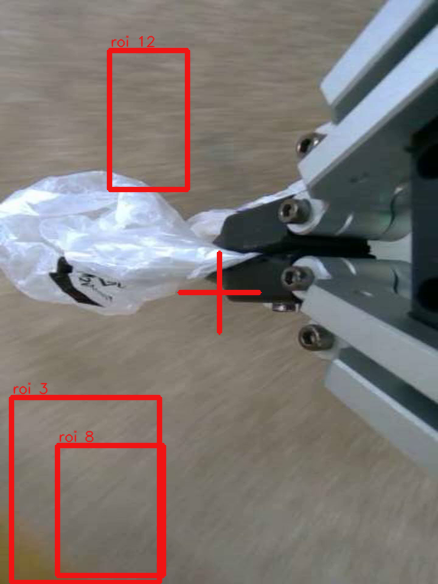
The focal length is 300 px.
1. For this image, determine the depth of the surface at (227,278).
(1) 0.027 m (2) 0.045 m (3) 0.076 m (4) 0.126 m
4
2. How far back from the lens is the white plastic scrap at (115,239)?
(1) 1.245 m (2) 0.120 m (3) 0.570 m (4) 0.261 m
2
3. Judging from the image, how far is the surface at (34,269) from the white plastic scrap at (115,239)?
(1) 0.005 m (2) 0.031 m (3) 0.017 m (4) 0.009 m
2
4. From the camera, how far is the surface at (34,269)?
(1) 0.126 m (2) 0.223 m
1
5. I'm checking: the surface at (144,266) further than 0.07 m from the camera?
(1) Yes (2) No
1
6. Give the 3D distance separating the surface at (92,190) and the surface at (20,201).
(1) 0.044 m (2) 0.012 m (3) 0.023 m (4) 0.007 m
3
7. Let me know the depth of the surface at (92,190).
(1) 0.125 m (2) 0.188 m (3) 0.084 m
1
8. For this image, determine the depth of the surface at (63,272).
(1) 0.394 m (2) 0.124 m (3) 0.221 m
2
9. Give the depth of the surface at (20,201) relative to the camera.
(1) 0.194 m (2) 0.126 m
2
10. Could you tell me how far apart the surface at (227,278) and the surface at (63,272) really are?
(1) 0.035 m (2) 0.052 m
2
